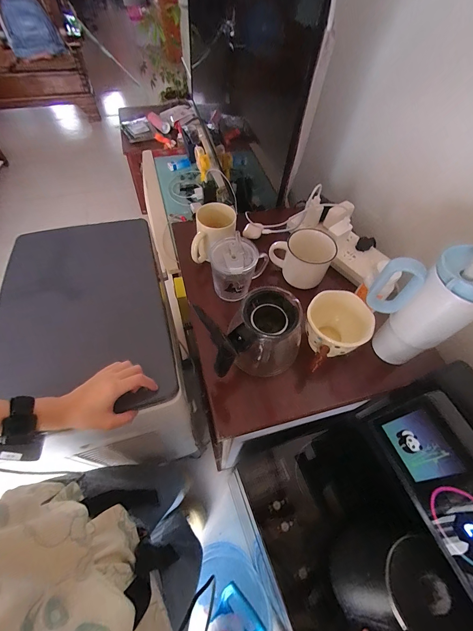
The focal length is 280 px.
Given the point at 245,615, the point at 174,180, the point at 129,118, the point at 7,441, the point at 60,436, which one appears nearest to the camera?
the point at 7,441

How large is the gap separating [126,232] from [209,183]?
0.599 meters

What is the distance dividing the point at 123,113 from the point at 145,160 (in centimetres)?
61.3

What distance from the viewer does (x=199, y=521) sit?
109.0cm

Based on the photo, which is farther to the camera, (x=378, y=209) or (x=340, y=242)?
(x=378, y=209)

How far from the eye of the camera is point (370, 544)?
558mm

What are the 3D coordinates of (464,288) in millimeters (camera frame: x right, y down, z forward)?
(268, -32, 331)

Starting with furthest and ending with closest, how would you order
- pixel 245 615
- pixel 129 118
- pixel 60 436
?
pixel 129 118, pixel 245 615, pixel 60 436

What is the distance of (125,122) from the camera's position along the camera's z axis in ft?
5.786

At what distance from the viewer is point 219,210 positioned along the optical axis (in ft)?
1.869

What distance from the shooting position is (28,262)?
653mm

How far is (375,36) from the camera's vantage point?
59.1cm

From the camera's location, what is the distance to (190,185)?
1.290 m

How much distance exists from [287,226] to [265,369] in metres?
0.330

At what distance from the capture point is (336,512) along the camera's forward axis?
0.661m

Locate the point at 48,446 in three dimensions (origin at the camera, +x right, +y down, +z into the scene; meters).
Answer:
(-0.314, 0.219, 0.474)

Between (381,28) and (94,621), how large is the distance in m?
0.998

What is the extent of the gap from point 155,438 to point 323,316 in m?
0.547

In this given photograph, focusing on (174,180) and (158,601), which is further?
(174,180)

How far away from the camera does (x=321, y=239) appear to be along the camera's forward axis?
540 millimetres

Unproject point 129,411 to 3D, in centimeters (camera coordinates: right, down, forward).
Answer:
(-16.5, 14.8, 43.6)

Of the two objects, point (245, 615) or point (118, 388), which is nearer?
point (118, 388)

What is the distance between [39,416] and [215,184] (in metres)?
1.088
